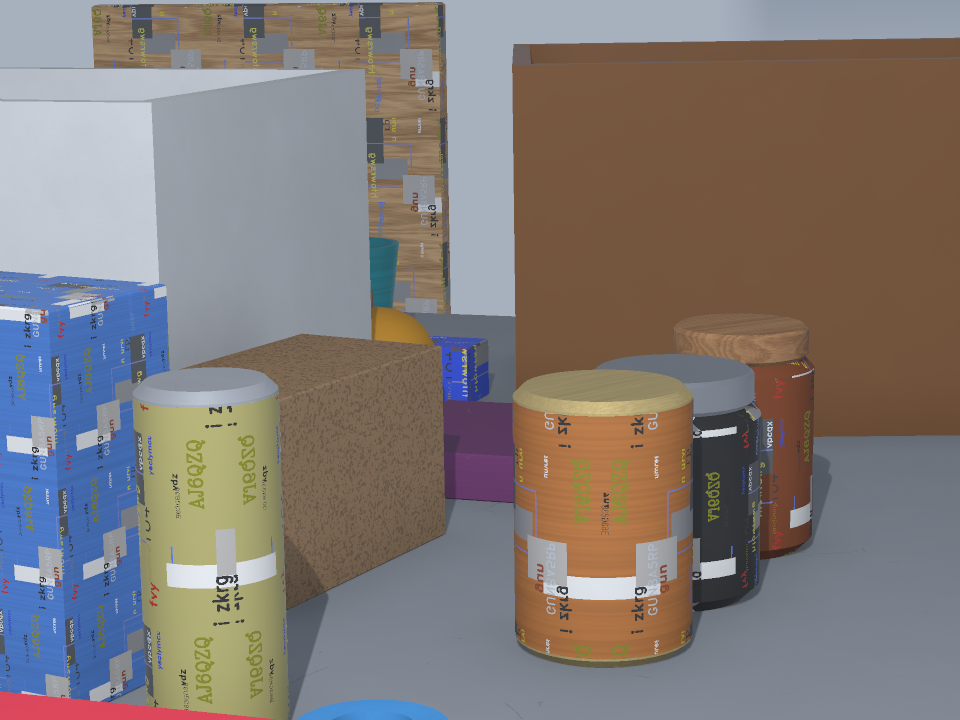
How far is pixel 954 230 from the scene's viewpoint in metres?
1.248

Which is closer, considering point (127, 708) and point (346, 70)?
point (127, 708)

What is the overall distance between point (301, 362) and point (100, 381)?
0.677ft

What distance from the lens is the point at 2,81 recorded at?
4.210 feet

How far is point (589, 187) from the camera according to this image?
1247mm

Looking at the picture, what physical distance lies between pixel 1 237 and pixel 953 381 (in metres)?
0.565

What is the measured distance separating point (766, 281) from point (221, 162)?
0.361 m

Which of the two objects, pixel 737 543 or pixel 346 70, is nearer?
pixel 737 543

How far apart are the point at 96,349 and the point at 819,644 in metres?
0.322

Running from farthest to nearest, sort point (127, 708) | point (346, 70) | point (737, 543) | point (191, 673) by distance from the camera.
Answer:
point (346, 70)
point (737, 543)
point (191, 673)
point (127, 708)

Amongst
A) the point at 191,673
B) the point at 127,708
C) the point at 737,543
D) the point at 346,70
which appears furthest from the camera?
the point at 346,70

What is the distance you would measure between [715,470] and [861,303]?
0.359 metres

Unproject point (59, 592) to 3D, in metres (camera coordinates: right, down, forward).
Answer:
(-0.158, 0.088, 0.813)

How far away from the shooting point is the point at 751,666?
87.2 centimetres

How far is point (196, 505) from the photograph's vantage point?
2.522ft

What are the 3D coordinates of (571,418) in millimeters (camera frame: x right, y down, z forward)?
(36, 23, 852)

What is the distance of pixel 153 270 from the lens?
0.993m

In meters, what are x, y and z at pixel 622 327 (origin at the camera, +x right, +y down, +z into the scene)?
(0.083, -0.019, 1.262)

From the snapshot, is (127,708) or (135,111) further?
(135,111)

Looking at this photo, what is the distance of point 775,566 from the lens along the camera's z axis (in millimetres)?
1011

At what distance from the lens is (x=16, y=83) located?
1280 mm

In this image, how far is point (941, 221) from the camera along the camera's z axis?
1.247 metres

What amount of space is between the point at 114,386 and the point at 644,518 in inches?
8.46
